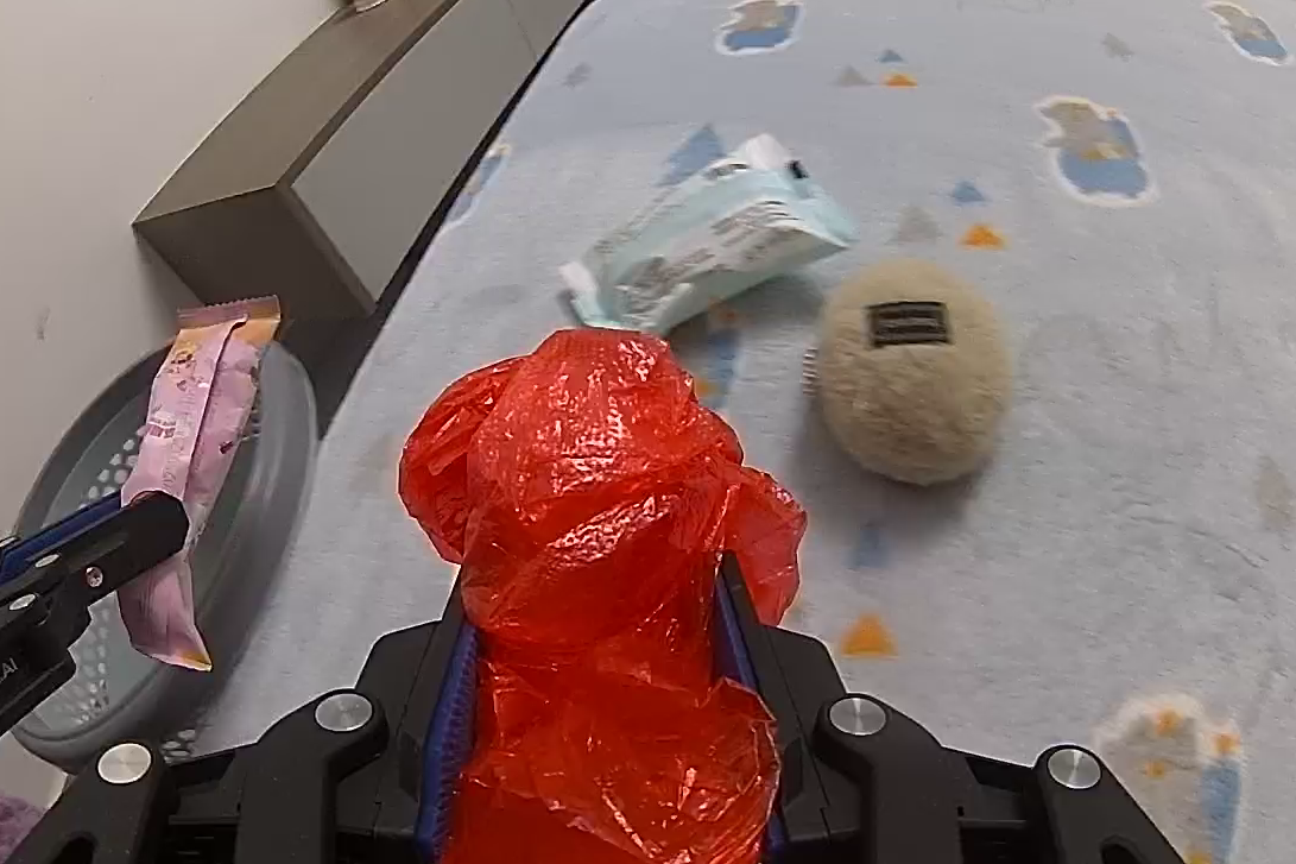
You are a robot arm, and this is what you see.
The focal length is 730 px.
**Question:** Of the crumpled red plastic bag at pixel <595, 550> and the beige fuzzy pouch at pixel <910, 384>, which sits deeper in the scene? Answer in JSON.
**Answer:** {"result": "beige fuzzy pouch"}

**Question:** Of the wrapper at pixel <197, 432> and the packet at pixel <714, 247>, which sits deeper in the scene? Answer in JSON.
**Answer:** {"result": "packet"}

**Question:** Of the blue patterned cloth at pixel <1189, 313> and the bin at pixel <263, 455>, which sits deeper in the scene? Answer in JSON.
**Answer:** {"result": "bin"}

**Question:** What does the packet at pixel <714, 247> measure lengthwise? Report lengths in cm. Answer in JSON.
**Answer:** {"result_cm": 11.4}

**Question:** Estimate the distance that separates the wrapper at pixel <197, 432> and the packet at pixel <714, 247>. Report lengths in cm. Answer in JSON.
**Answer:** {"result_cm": 18.9}

